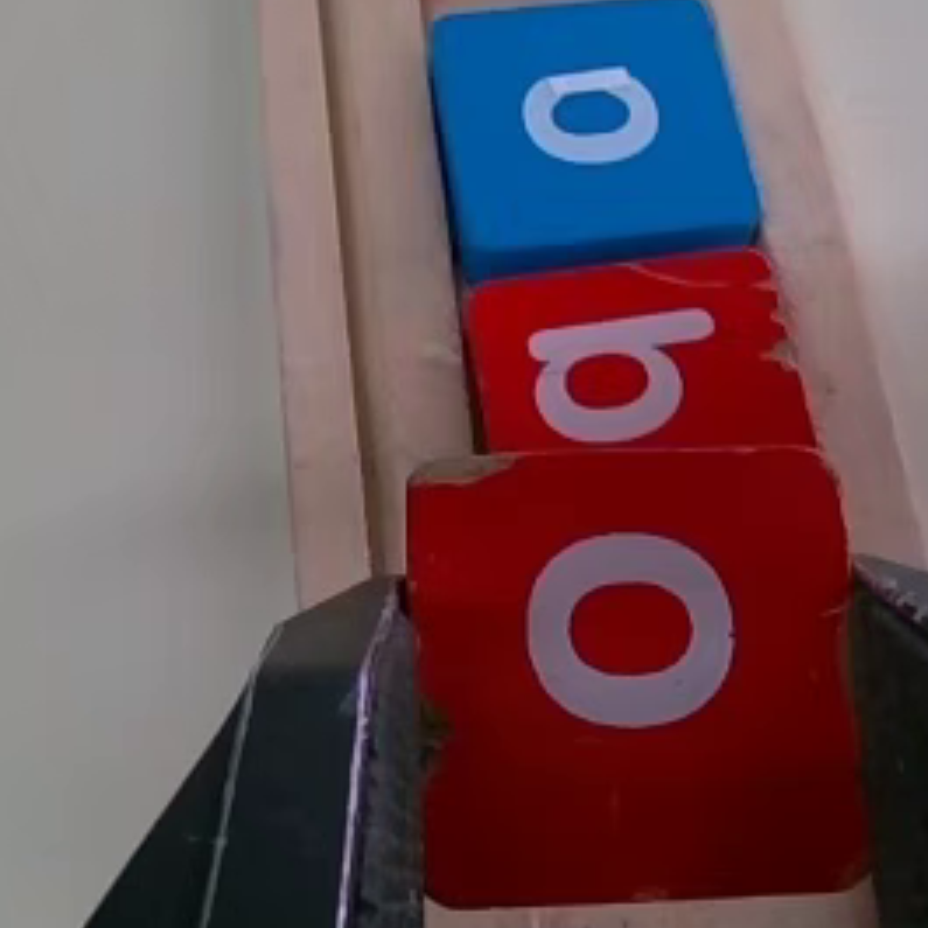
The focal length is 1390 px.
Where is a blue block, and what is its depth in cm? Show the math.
Location: (593, 138)
Endpoints: (444, 151), (732, 110)
Size in pixels = √((732 - 444)² + (151 - 110)²) = 291 px
Physical size ≈ 3.1 cm
Distance from the camera = focal length · physical size / size in pixels = 1390 · 3.1 / 291 = 14.8 cm
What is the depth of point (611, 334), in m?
0.135
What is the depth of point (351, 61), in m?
0.153
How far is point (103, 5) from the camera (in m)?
0.161
